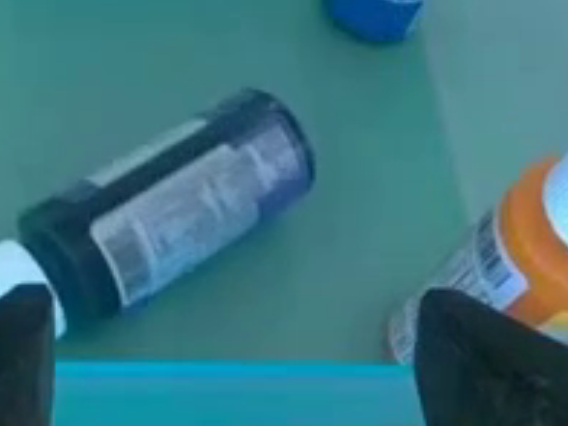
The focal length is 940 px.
Operator: How far from the camera would you say the dark bottle at (140, 215) is?
Robot: 240 millimetres
Operator: Let me know the depth of point (44, 120).
Robot: 277 millimetres
Operator: How far is point (285, 47) from me, looking through this camera?
Robot: 316 millimetres
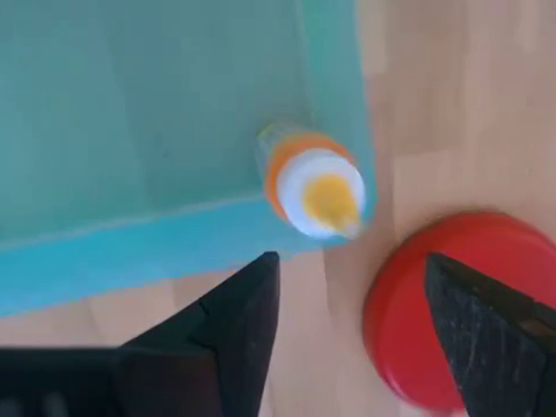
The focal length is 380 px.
Operator: How far from the camera would you say the yellow-orange bottle at (313, 184) is?
Robot: 116 millimetres
Operator: Let me know the depth of point (153, 156).
Robot: 202 millimetres
Operator: How far is point (341, 313) from me, looking through this camera?
Robot: 245 millimetres
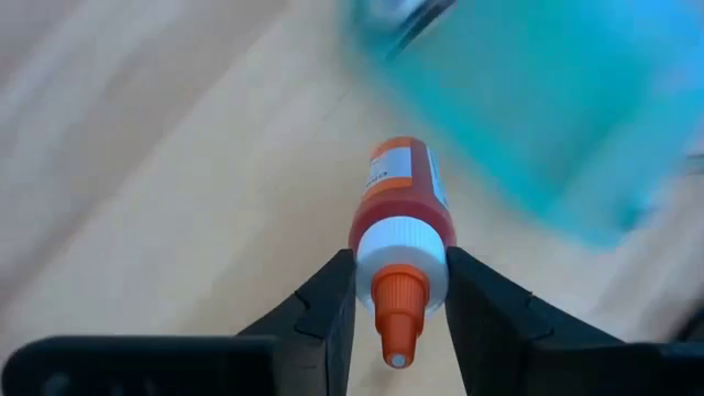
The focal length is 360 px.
Operator: How far from the camera would you say point (112, 273) is?
Robot: 247 millimetres
Operator: Let me know the depth of point (646, 119).
Robot: 338 millimetres
Operator: How far is the orange-red bottle at (400, 220) from me, looking through this camera?
Robot: 104 millimetres
